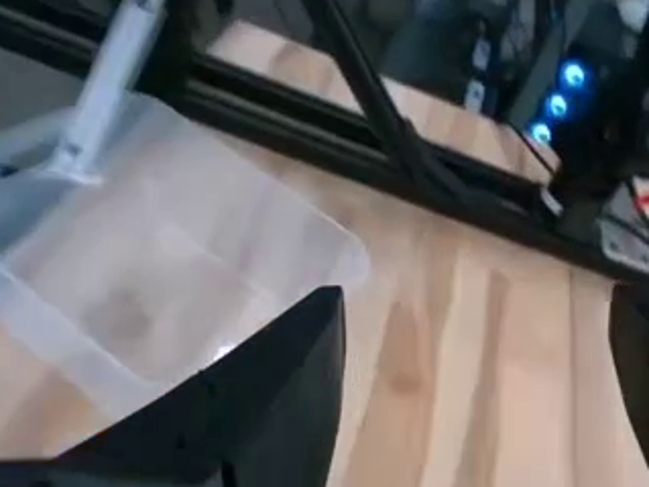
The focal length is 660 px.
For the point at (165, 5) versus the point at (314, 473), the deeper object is the point at (165, 5).
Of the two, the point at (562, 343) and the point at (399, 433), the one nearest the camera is the point at (399, 433).
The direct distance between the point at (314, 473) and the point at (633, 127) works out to 17.5 in.
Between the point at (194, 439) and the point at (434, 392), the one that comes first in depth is the point at (194, 439).
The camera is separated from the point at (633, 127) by 17.8 in.
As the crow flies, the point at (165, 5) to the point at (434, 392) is 13.1 in.
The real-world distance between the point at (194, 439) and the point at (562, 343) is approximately 18.2 in.
